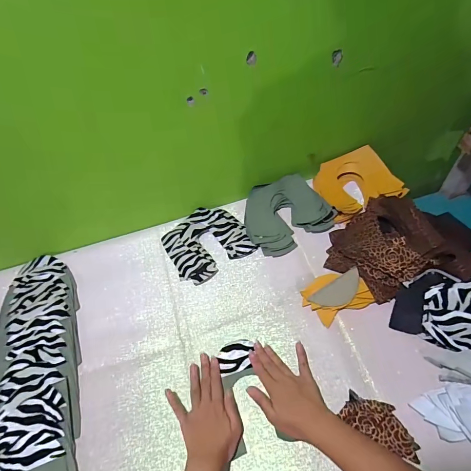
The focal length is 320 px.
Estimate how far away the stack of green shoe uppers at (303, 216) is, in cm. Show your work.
Endpoints: (250, 238), (322, 197)
True size ≈ 17.3 cm
Size in pixels = √((322 - 250)² + (238 - 197)²) = 83 px
Distance = focal length · true size / size in pixels = 320 · 17.3 / 83 = 66.7 cm
